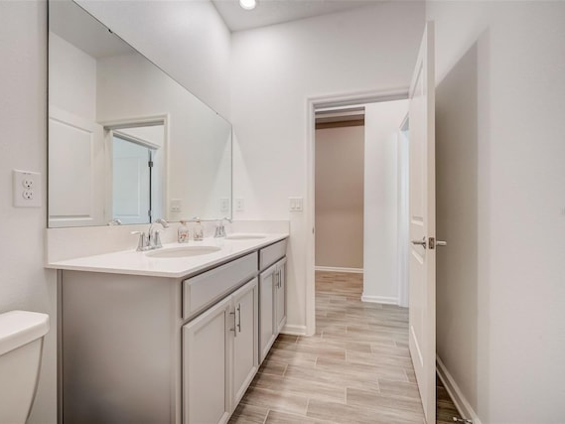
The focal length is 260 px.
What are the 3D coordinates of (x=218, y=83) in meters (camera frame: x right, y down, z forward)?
(-0.55, -1.10, 2.26)

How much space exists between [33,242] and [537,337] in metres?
1.84

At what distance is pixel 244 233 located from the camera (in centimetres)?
229

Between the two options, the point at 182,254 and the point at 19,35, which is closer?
the point at 19,35

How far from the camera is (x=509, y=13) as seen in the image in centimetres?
105

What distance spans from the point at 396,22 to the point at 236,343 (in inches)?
99.3

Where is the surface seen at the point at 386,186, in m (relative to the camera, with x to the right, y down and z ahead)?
(1.17, -0.29, 3.00)

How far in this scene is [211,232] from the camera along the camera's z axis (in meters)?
2.11

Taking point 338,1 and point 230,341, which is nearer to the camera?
point 230,341

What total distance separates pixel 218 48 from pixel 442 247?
2.33m

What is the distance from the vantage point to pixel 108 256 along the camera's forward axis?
1150 millimetres

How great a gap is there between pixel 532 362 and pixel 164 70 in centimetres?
227

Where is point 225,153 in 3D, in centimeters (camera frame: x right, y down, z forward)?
(-51, -52, 237)

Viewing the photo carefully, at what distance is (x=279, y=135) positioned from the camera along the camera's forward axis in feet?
7.58

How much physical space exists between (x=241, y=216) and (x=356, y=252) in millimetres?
2578

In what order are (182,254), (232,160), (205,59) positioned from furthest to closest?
1. (232,160)
2. (205,59)
3. (182,254)

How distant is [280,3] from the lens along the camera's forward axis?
2.10m

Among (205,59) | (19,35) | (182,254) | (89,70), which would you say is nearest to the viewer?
(19,35)

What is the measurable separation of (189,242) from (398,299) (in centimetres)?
234

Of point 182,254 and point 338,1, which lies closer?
point 182,254

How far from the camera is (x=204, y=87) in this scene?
205 centimetres

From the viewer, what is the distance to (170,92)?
1.68 m

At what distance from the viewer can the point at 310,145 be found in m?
2.25
